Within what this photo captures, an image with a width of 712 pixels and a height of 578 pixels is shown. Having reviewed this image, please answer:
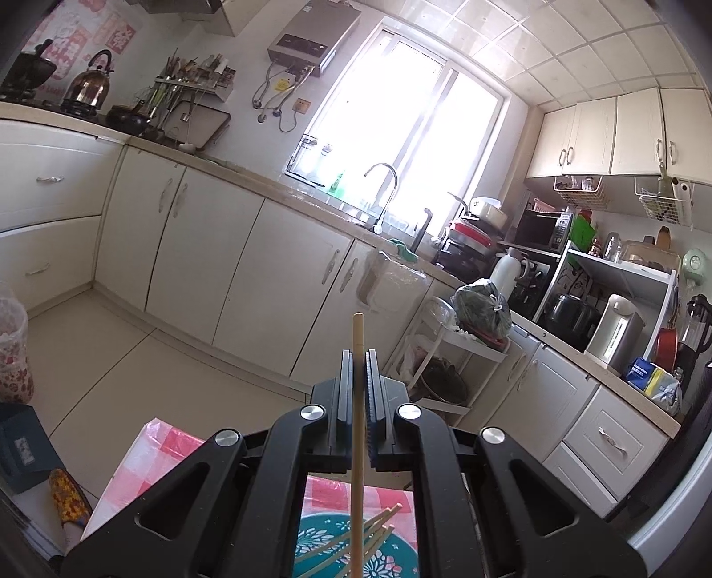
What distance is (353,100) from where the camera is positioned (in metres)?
1.398

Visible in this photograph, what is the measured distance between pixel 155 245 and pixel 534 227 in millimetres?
1967

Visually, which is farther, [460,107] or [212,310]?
[460,107]

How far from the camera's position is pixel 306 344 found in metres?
1.122

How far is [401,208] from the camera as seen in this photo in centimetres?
161.1

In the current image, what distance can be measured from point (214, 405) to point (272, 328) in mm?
396

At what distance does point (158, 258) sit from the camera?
0.932 meters

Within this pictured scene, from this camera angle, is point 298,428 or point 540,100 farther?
point 540,100

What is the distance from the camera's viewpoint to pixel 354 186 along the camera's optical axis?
153.5 centimetres

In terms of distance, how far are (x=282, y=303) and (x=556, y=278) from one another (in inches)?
49.90

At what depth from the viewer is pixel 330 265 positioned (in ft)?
3.420

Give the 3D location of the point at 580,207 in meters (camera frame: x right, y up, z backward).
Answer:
(1.388, 0.502, -1.201)

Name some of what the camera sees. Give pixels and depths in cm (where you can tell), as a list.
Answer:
- beige countertop (312, 205): 97.4 cm
- large white-framed window (401, 134)
- curved chrome tap (395, 181): 138.2 cm
- white tiled ceiling (556, 49)
- copper-coloured kettle (91, 85)

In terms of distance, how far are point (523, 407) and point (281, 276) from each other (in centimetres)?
105.8

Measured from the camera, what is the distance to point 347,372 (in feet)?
0.344

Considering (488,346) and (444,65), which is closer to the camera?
(488,346)

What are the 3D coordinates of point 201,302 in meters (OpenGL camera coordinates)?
(-0.635, -0.054, -1.014)

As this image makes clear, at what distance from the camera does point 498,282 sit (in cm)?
122.3
